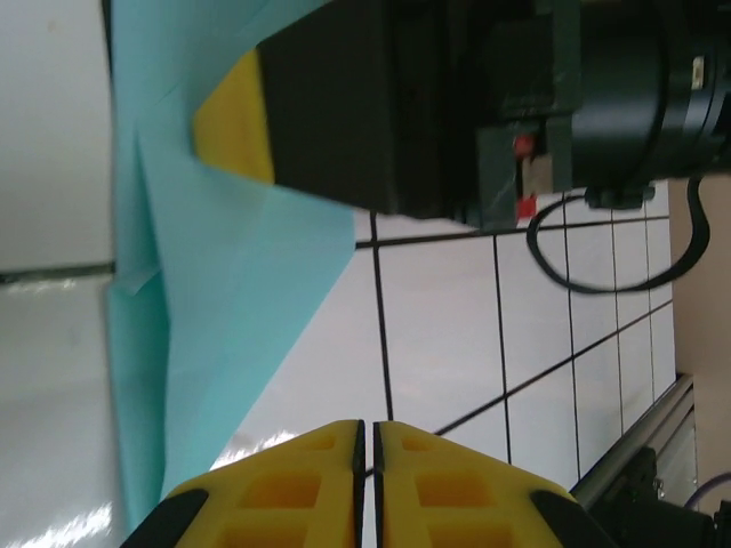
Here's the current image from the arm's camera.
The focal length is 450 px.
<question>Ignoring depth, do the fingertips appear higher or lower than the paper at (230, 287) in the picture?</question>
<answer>lower</answer>
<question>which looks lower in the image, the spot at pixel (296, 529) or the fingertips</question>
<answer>the spot at pixel (296, 529)</answer>
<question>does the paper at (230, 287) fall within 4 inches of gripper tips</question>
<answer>yes</answer>
